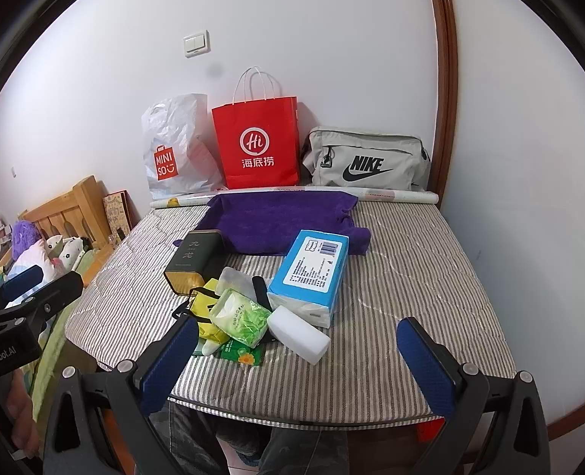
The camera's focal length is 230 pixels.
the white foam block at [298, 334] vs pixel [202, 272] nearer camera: white foam block at [298, 334]
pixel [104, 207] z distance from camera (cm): 85.2
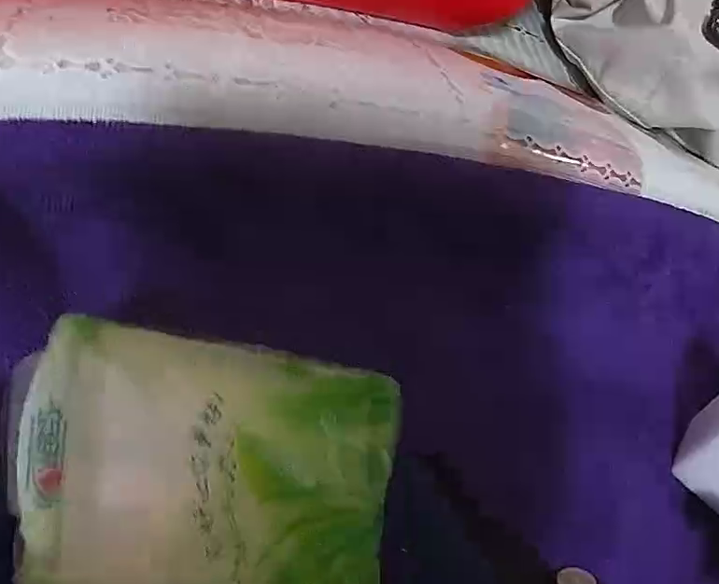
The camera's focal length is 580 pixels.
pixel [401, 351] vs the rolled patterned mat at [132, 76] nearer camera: rolled patterned mat at [132, 76]
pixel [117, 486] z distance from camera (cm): 9.4
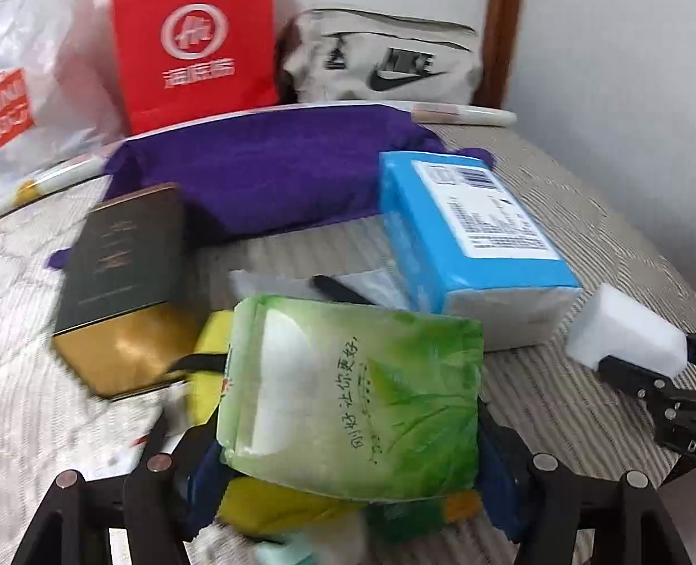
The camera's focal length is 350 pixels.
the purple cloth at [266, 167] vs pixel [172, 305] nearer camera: pixel [172, 305]
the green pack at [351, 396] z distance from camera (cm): 8.5
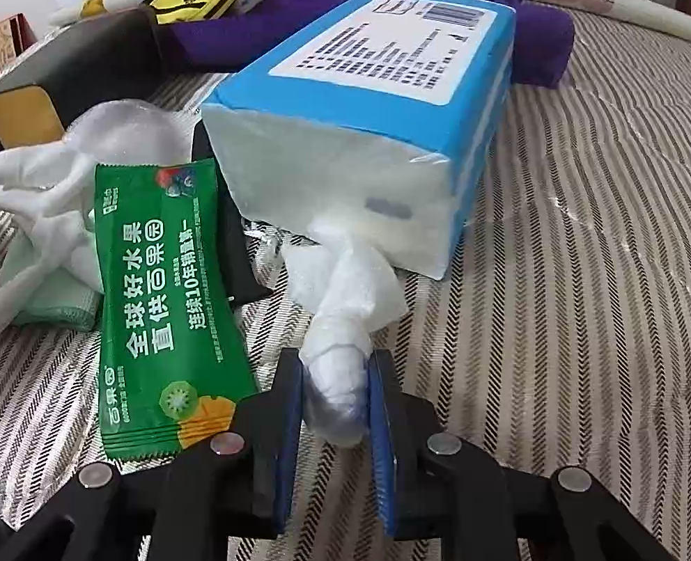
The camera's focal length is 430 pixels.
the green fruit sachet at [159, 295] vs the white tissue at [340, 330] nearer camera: white tissue
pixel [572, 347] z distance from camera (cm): 13.4
